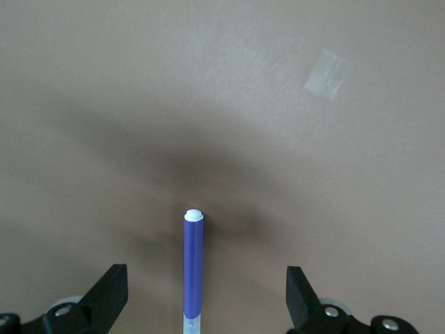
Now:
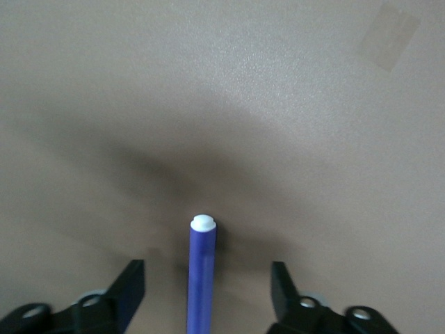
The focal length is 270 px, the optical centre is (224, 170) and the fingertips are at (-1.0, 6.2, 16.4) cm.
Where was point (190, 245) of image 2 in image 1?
[184, 234]
